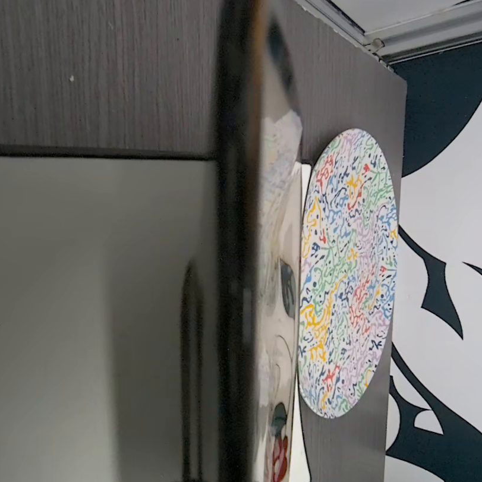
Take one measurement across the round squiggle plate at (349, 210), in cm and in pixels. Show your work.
True size ~ 25.2 cm
Opposite edges: (342, 414), (353, 129)
Size in pixels = sqrt((353 - 342)**2 + (414 - 129)**2) = 285 px
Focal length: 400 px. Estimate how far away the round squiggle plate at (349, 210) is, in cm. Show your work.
Distance from the camera = focal length * true size / size in pixels = 400 * 25.2 / 285 = 35.4 cm
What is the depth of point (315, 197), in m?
0.323
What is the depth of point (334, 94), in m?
0.346
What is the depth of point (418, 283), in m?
0.548
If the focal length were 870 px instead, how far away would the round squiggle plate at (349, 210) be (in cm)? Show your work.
Distance from the camera = focal length * true size / size in pixels = 870 * 25.2 / 285 = 76.9 cm
